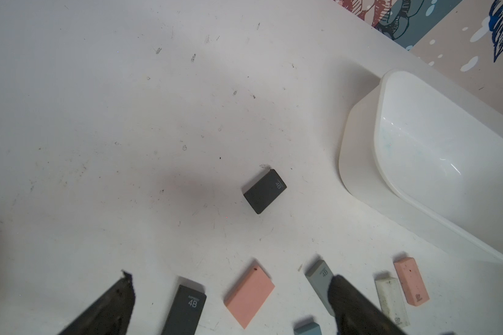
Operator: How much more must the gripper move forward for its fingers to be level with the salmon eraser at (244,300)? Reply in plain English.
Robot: The forward distance from the fingertips along the approach axis to the salmon eraser at (244,300) is 52 millimeters.
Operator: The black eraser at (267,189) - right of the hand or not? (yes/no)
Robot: yes
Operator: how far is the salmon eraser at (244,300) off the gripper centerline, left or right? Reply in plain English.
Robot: The left/right gap between the gripper fingers and the salmon eraser at (244,300) measures 15 millimeters right.
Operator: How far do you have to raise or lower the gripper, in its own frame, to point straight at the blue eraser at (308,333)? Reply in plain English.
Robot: In the gripper's frame, the blue eraser at (308,333) sits relative to its pointing line, up or down, at 128 millimeters down.
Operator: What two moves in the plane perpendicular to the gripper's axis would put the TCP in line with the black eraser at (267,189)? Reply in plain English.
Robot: Aligning the claw with the black eraser at (267,189) in the end effector's frame takes 42 millimeters right and 29 millimeters down.
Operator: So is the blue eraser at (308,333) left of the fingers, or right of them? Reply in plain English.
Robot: The lateral correction needed for the blue eraser at (308,333) is to the right.
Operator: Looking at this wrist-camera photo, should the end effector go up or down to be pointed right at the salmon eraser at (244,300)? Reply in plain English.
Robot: To aim directly at the salmon eraser at (244,300), the end effector must shift, in its own camera frame, down.
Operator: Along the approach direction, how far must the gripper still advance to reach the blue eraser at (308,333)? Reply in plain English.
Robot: The blue eraser at (308,333) lies ahead of the gripper tips, along the gripper axis, by 44 millimeters.
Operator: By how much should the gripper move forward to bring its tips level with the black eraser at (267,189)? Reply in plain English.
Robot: The along-axis distance from the fingertips to the black eraser at (267,189) works out to 125 millimeters.
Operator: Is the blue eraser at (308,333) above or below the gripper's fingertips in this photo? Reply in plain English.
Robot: The blue eraser at (308,333) appears below the gripper's fingertips in the photo.
